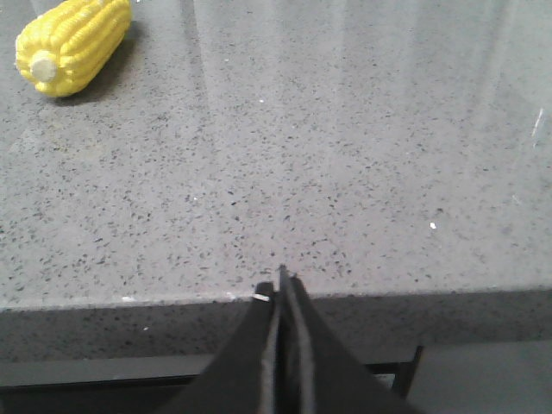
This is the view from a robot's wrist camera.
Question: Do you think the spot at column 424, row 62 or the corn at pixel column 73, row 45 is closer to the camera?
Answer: the corn at pixel column 73, row 45

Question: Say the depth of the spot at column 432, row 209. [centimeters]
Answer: 20.0 cm

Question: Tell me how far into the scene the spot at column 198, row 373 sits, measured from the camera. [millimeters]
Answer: 185 mm

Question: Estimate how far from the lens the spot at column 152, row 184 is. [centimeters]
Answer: 22.2 cm

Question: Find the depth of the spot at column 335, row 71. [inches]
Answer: 12.8 in

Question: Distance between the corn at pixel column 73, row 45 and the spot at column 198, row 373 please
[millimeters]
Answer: 219 mm

